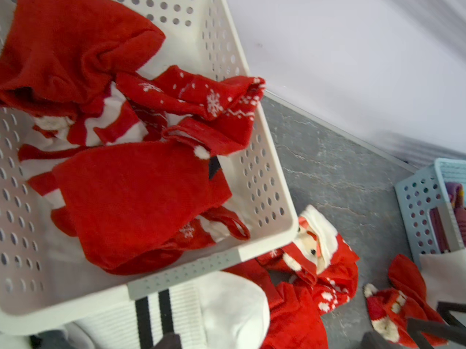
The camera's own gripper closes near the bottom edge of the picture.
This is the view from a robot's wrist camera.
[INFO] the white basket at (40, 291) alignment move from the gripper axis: 165 mm left, 44 mm down
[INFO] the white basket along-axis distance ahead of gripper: 73 mm
